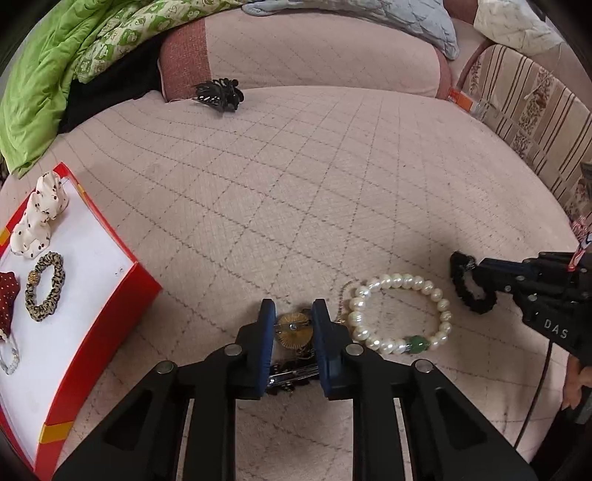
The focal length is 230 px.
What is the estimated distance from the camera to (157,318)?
117 mm

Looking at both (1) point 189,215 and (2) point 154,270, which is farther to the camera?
(1) point 189,215

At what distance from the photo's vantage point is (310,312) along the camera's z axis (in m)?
0.127

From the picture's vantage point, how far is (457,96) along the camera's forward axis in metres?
0.457

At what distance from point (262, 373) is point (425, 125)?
427 millimetres

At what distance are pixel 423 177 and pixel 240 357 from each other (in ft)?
0.817

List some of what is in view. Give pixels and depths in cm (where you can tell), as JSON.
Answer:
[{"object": "pearl bracelet", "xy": [400, 318]}, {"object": "quilted pink bedspread", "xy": [296, 185], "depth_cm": 18.7}, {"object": "dark metal hair clip", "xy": [292, 370], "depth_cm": 10.6}, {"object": "round gold brooch", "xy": [294, 330], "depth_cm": 11.8}, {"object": "pale bead bracelet", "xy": [9, 353]}, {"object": "leopard-print scrunchie", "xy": [46, 291]}]

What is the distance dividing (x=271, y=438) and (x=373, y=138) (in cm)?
30.6

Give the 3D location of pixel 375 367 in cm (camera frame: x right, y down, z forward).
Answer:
(2.8, 4.1, 6.6)

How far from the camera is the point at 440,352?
117 mm

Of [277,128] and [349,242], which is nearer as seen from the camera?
[349,242]

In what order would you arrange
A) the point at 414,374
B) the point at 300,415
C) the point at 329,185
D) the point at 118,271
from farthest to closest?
the point at 329,185, the point at 118,271, the point at 300,415, the point at 414,374

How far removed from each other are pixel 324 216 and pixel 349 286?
59mm

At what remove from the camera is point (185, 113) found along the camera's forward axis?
0.269 m

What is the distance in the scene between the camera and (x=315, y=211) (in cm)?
17.2

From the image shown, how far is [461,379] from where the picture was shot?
10.4 centimetres

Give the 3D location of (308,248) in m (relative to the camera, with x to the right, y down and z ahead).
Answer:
(0.010, 0.001, 0.154)

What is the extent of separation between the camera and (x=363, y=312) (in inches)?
5.17
